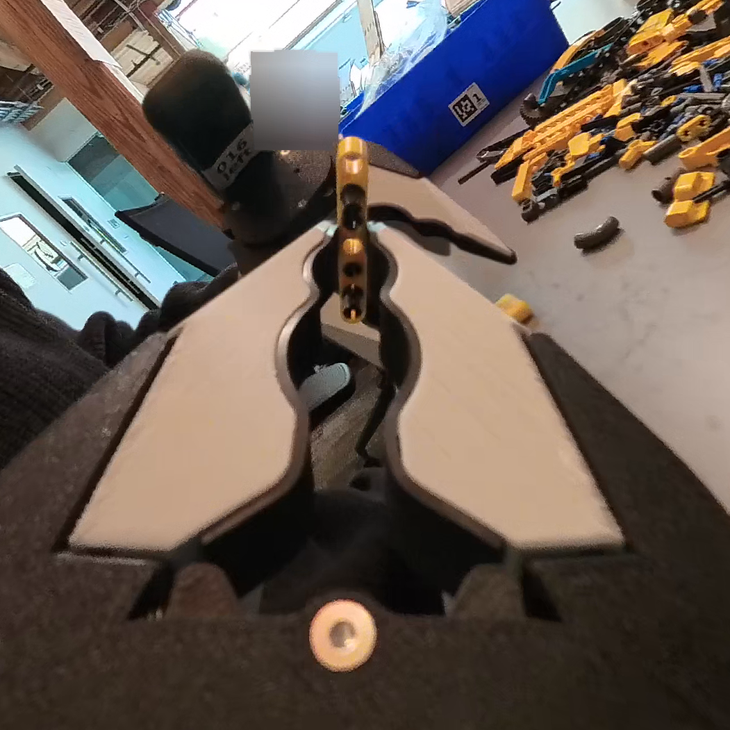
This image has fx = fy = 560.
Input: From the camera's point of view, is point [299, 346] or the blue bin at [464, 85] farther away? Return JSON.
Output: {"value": "blue bin at [464, 85]"}
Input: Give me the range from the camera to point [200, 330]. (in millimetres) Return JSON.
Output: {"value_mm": 97}
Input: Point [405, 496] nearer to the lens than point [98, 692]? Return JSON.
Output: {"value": false}
